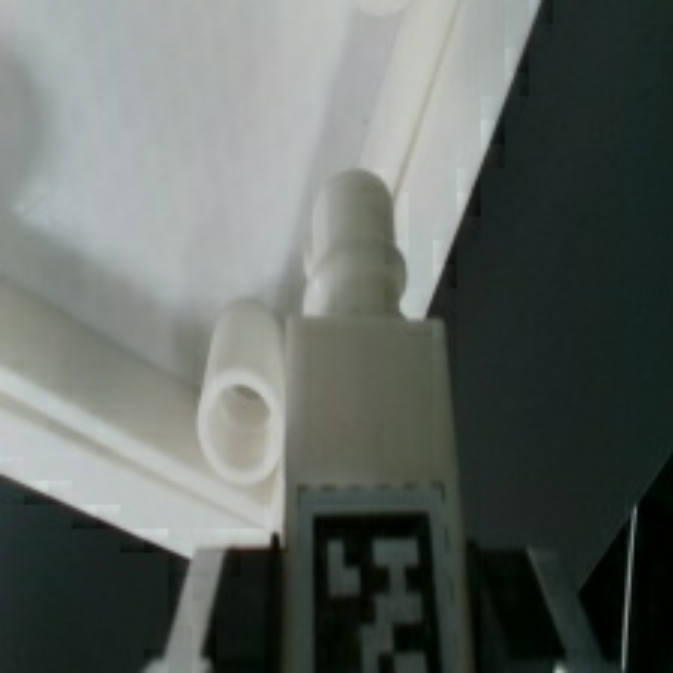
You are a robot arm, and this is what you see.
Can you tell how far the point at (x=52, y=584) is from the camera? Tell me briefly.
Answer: Somewhere near 9.8 in.
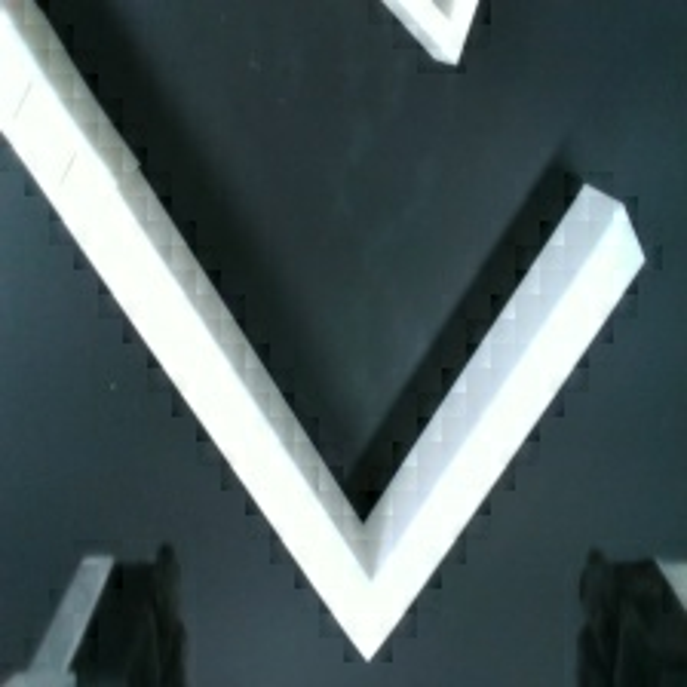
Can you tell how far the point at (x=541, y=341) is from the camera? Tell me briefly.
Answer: Somewhere near 8.7 in.
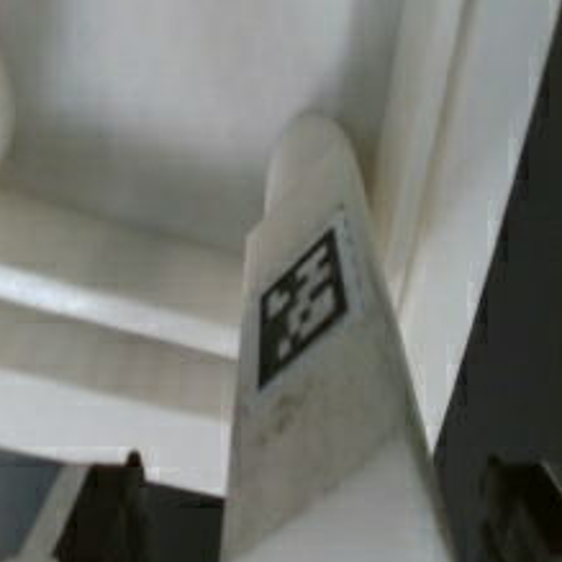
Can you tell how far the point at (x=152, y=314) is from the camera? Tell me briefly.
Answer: Somewhere near 4.9 in.
